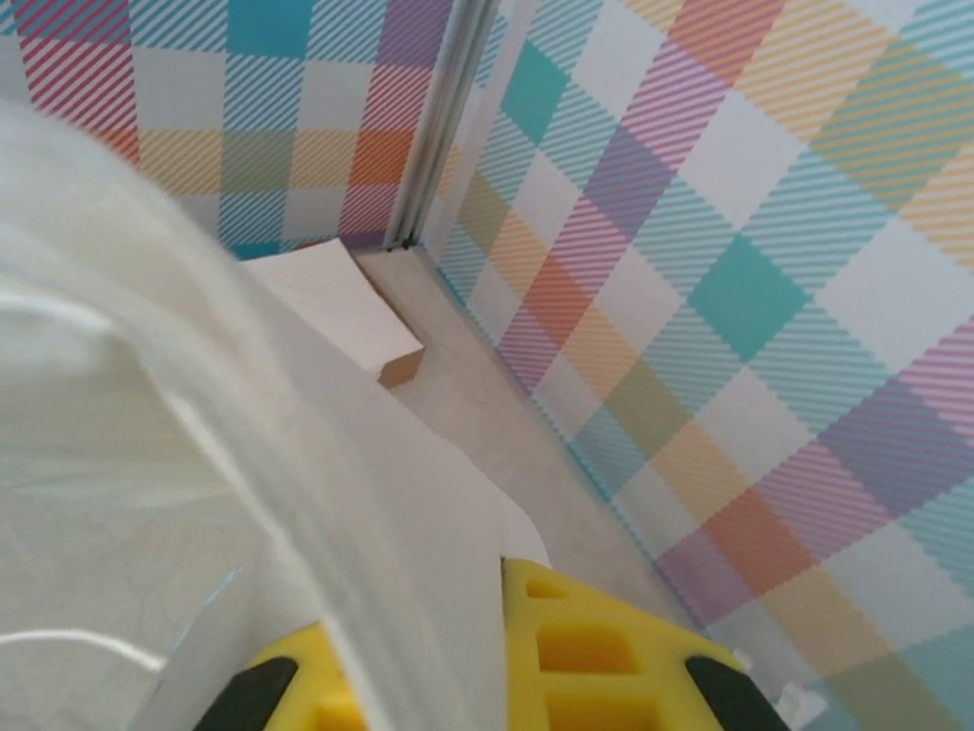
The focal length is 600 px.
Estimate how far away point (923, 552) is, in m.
0.481
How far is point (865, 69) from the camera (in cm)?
44.0
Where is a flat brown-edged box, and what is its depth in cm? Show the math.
Pixel: (344, 303)
Edge pixels: (289, 251), (416, 367)
Apparent size = √((416 − 289)² + (367 − 251)²) = 172 px
Real size ≈ 21.6 cm
Distance = focal length × real size / apparent size = 600 × 21.6 / 172 = 75.3 cm
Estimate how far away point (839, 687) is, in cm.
56.3
